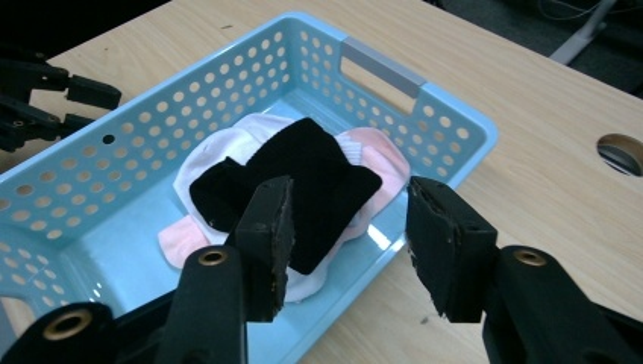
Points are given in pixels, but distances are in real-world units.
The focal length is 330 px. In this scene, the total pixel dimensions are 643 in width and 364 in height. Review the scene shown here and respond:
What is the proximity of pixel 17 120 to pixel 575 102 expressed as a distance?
1.638 feet

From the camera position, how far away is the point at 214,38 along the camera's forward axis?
1.365 feet

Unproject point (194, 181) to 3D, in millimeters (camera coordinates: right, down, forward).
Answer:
(-100, 0, 262)

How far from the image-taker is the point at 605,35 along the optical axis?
1311 mm

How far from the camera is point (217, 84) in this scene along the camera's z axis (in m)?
0.282

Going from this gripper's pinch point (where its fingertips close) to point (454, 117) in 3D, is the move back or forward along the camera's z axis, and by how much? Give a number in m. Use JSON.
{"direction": "forward", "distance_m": 0.120}

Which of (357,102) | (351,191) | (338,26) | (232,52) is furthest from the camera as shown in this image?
(338,26)

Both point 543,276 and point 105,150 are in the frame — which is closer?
point 543,276

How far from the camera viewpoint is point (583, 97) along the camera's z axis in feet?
1.125

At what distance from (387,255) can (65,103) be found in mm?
389

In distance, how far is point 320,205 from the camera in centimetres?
21.9

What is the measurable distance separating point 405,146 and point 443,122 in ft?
0.160

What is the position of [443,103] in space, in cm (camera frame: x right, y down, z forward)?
(8.7, -5.5, 23.3)

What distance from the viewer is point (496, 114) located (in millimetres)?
334

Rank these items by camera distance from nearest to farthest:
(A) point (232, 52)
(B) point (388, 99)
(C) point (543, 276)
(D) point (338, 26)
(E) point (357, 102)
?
(C) point (543, 276) < (A) point (232, 52) < (E) point (357, 102) < (B) point (388, 99) < (D) point (338, 26)

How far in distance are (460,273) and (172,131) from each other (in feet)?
0.865

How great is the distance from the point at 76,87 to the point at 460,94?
1.241 feet

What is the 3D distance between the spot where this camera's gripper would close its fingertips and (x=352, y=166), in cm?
13.5

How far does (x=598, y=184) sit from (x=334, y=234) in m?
0.248

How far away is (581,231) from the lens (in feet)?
0.873

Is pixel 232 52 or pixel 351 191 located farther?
pixel 232 52

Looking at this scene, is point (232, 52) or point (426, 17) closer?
point (232, 52)

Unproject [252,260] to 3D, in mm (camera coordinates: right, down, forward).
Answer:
(-15, 17, 73)

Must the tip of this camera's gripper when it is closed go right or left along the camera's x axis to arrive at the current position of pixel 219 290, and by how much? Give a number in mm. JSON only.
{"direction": "left", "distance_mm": 27}

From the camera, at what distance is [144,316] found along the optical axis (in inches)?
2.47

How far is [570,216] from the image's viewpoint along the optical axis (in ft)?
0.896

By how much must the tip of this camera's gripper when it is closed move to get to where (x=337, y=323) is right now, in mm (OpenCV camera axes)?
(3, 95, 122)
